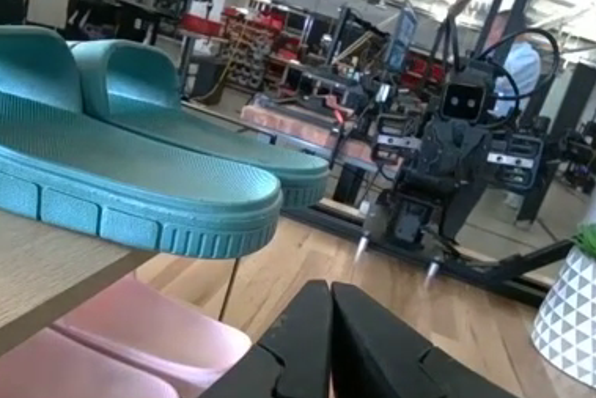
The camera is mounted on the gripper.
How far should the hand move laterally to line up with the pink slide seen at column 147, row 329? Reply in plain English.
To be in line with the pink slide seen at column 147, row 329, the fingertips should slide 11.8 centimetres to the left.

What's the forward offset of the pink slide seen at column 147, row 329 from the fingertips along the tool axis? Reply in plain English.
Along where the gripper points, the separation between its tips and the pink slide seen at column 147, row 329 is 23.0 centimetres.

